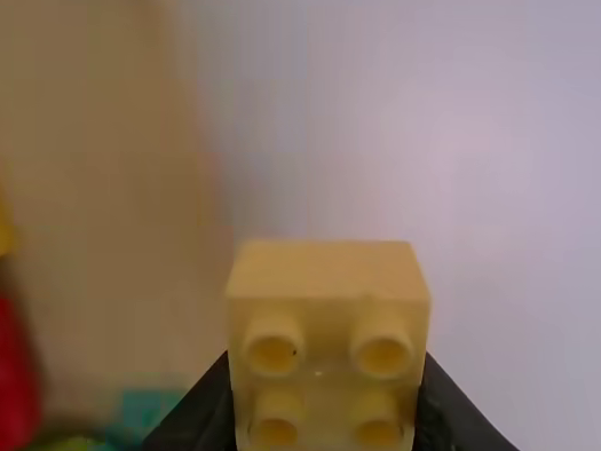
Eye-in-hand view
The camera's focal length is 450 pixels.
Q1. the depth at the yellow block at x=323, y=287? Measure in centimeters.
A1. 7.5 cm

Q2. Answer this for the image: the point at x=77, y=417 closer to the camera than the point at x=398, y=404?
A2. No

Q3. What's the depth of the point at x=266, y=228 in this frame? Measure in centimeters.
A3. 14.9 cm

Q4. Quick sanity check: the point at x=353, y=445 more than 4 cm out from the camera?
A4. Yes

Q5. Distance of the point at x=251, y=319 from the lens? Measure in centimeters.
A5. 7.5 cm

Q6. Ranking the point at x=442, y=273 and the point at x=105, y=89 by distance from the camera, which comes out farther?
A6. The point at x=442, y=273

